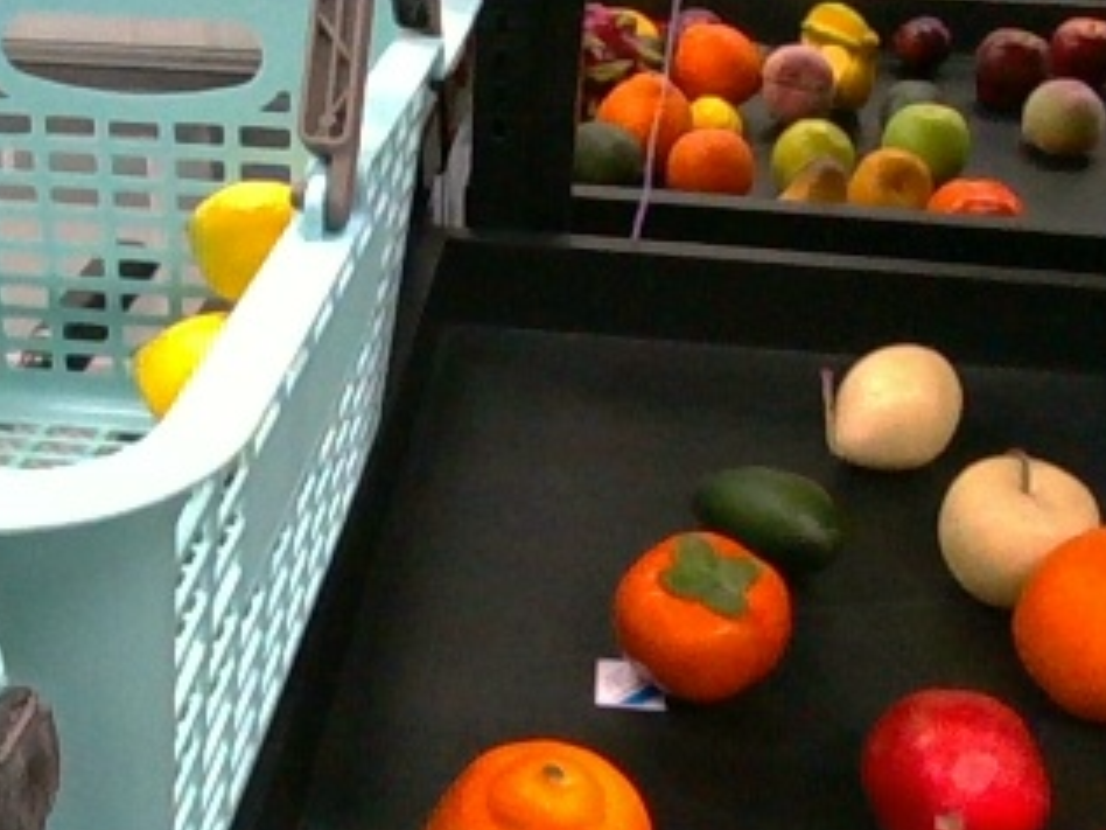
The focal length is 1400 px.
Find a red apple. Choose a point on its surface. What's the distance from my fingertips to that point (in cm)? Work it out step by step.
Where the fingertips would meet: pixel (606, 746), depth ≈ 10.2 cm
Red apple: pixel (957, 789), depth ≈ 55.4 cm
Forward = object depth − fingertip depth = 55.4 − 10.2 = 45.2 cm
Right of the fingertips ≈ 18.0 cm
Down from the fingertips ≈ 11.3 cm
Total distance = √(forward² + right² + down²) = √(45.2² + 18.0² + 11.3²) = 49.9 cm
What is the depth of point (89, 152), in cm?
54.2
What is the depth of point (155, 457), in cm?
24.3
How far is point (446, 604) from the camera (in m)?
0.691
